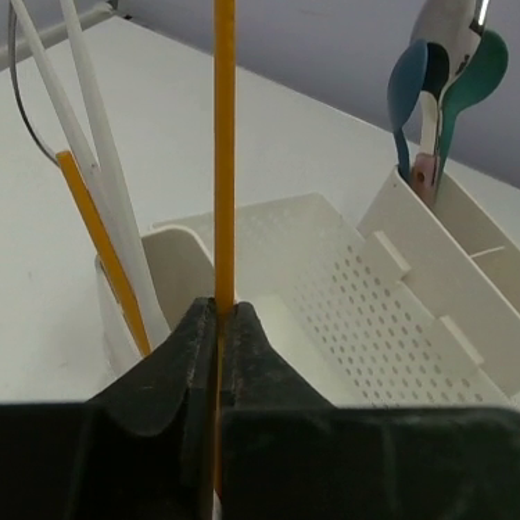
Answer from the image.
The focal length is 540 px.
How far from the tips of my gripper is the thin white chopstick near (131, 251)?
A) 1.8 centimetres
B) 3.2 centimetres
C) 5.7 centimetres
B) 3.2 centimetres
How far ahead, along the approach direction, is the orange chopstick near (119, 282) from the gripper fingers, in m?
0.014 metres
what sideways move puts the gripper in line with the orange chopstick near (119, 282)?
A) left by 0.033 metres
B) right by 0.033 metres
A) left by 0.033 metres
